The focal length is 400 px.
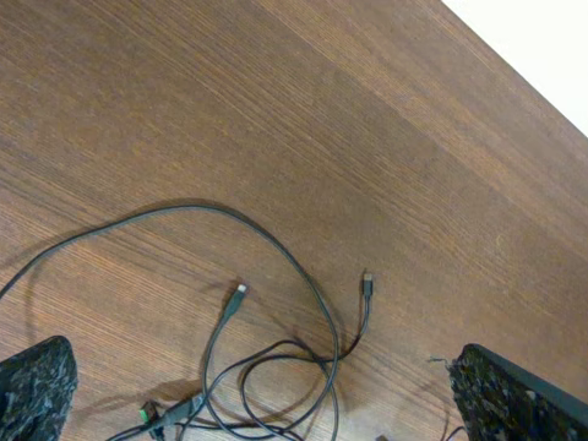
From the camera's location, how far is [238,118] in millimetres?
381

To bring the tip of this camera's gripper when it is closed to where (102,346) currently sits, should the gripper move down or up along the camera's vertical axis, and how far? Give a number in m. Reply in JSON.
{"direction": "down", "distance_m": 0.076}

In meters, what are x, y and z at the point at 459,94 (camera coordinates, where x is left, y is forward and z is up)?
(-0.196, 0.479, 0.149)

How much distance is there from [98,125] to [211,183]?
109mm

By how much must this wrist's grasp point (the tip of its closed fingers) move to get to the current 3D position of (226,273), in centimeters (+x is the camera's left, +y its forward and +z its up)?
(5.9, 28.2, -1.7)

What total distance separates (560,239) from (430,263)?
214 millimetres

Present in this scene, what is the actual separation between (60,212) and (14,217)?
35mm

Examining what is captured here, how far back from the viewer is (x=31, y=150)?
0.316m

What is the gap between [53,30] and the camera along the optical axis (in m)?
0.322

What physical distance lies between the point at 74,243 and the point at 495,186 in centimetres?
47.1

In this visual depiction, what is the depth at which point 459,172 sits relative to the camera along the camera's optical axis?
1.575ft

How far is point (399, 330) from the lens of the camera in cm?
45.0

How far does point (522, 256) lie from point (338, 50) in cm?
34.5

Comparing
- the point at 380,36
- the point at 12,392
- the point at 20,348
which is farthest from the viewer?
the point at 380,36

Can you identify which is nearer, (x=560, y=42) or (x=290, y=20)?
(x=290, y=20)

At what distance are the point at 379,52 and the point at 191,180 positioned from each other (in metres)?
0.249

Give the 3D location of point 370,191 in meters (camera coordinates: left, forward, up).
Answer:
(-0.082, 0.435, 0.031)

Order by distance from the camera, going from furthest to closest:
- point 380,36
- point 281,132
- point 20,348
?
point 380,36, point 281,132, point 20,348

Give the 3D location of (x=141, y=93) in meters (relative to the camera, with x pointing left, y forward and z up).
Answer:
(0.136, 0.348, 0.113)

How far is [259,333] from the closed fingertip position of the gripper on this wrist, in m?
0.306

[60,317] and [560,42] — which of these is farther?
[560,42]

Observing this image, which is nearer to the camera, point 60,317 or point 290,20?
point 60,317

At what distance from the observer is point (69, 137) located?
12.86 inches

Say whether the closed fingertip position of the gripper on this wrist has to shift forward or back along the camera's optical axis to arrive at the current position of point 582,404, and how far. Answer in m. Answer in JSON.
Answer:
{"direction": "back", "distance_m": 0.026}

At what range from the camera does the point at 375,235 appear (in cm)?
43.8

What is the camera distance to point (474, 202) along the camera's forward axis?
0.488 meters

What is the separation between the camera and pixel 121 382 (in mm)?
343
